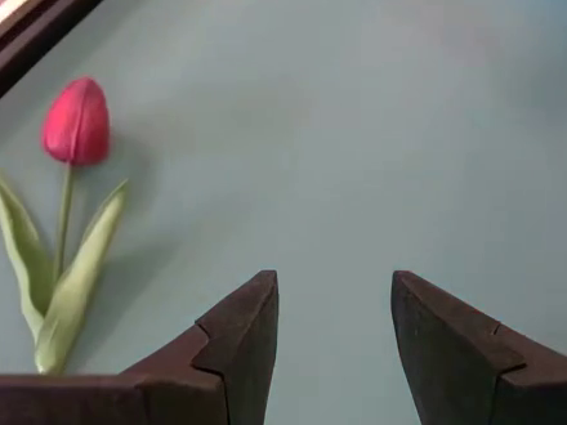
(1) Is the red tulip on the gripper's right or left side?
Solution: I'm going with left.
(2) Given the gripper's current pointing direction, how far ahead of the fingertips is the red tulip (cm)?
Solution: About 11.8 cm.
